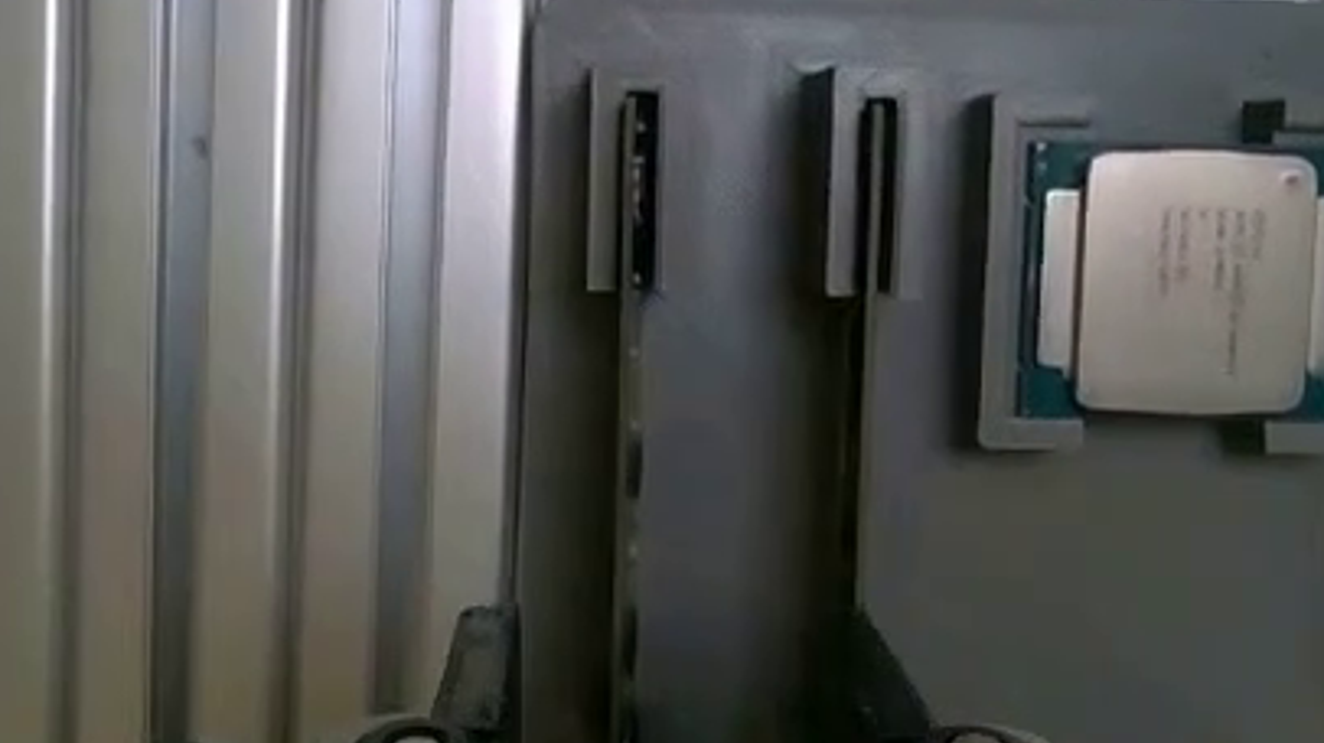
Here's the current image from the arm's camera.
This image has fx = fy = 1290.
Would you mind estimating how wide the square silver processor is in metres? approx. 0.038 m
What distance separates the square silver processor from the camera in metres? approx. 0.202 m
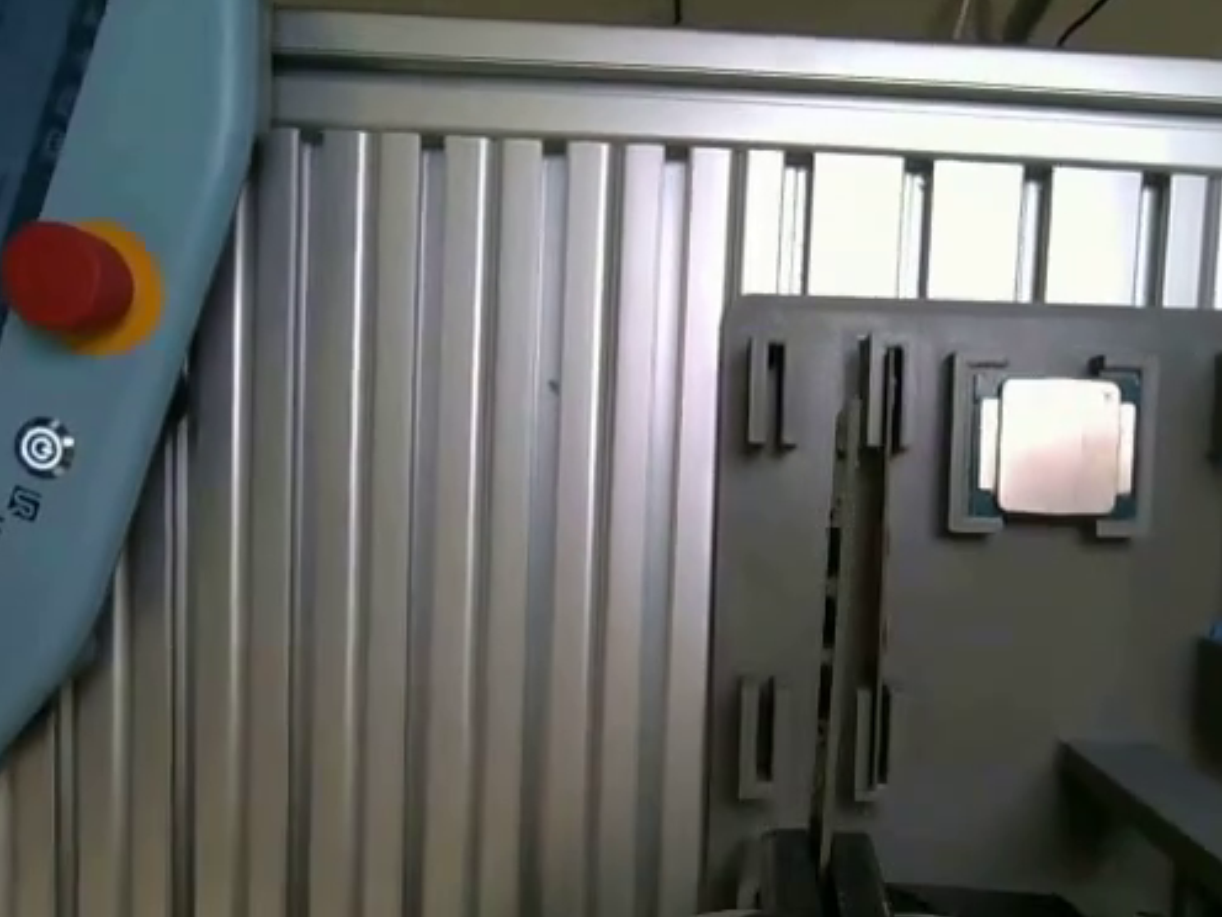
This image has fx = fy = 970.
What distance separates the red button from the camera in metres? approx. 0.258 m
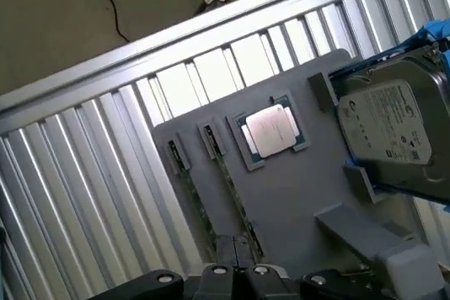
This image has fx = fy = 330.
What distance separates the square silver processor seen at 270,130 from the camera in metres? approx. 0.311 m
